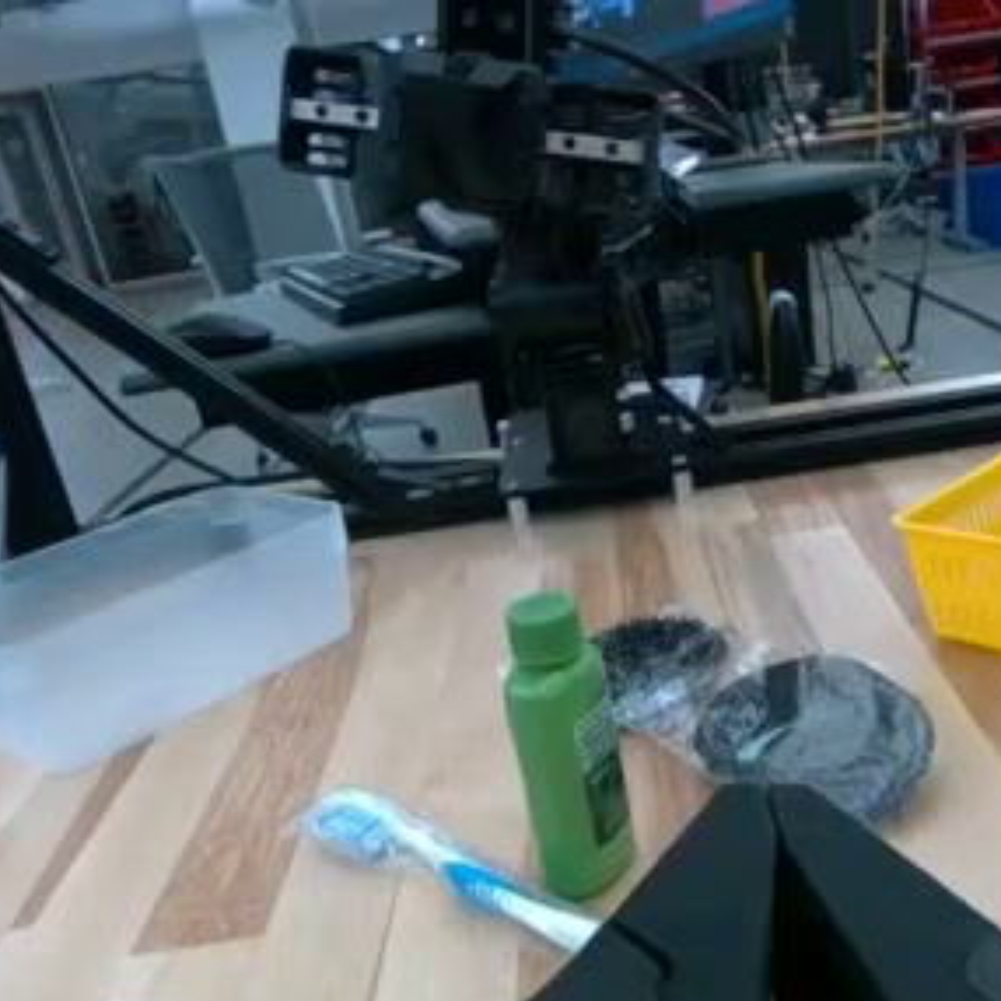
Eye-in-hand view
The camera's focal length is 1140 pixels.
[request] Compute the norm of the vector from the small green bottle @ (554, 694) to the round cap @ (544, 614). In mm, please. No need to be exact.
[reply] 25 mm
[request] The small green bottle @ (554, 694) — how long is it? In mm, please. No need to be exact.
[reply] 100 mm
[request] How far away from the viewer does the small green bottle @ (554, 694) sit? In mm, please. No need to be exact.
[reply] 344 mm
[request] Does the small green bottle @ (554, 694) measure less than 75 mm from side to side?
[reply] yes
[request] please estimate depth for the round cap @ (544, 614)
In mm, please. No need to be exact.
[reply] 344 mm
